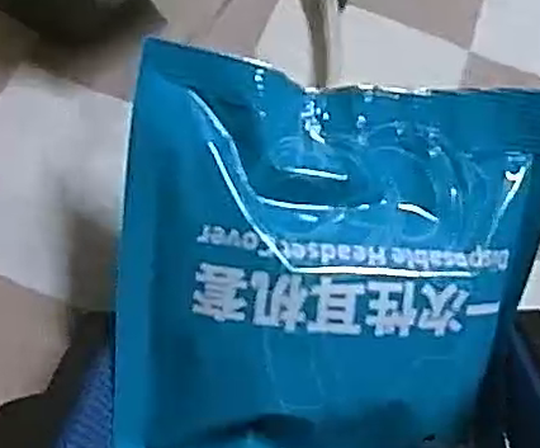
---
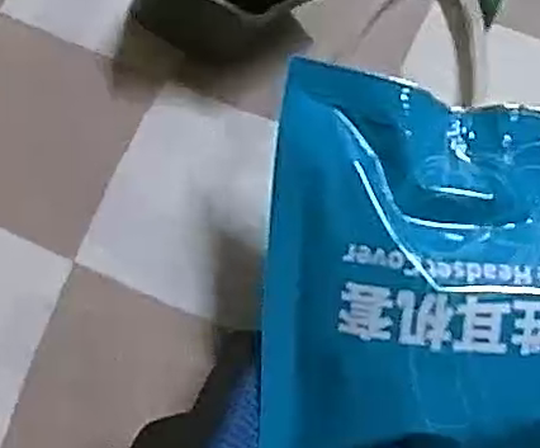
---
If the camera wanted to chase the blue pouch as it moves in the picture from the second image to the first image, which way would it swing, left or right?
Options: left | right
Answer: left
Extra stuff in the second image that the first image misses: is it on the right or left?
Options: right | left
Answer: left
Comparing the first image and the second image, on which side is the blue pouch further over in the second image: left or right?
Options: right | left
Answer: right
